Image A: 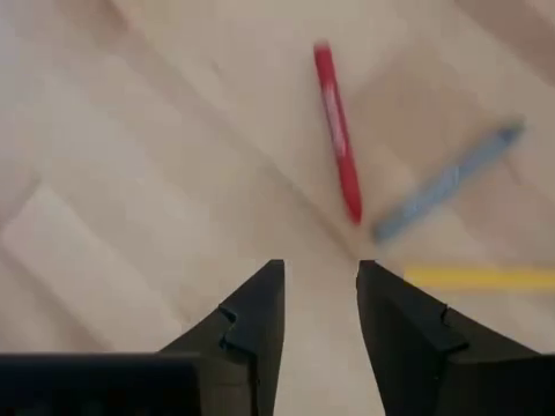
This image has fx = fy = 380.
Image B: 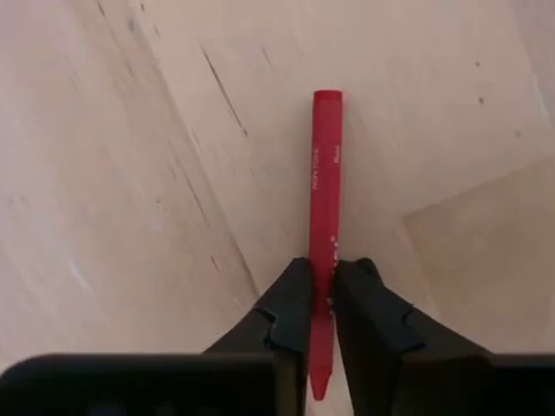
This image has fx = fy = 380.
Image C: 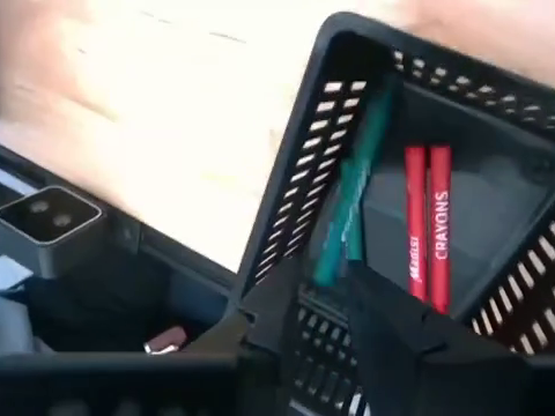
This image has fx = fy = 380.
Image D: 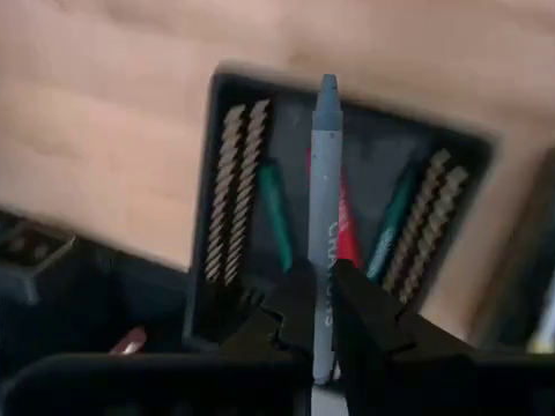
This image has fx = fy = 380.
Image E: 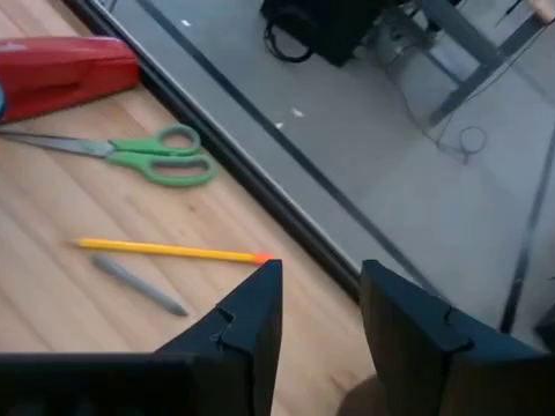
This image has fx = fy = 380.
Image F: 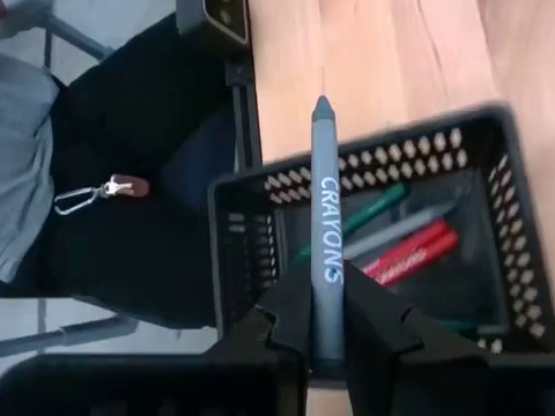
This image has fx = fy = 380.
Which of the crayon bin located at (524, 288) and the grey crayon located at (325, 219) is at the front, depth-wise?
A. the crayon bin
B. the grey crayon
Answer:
B
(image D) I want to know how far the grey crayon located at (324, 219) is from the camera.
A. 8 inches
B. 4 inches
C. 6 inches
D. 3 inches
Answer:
B
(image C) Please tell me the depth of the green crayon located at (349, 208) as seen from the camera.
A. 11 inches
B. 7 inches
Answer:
B
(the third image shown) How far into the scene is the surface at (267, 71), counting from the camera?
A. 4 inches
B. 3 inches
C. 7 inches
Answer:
C
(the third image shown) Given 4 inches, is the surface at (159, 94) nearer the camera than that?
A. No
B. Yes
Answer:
A
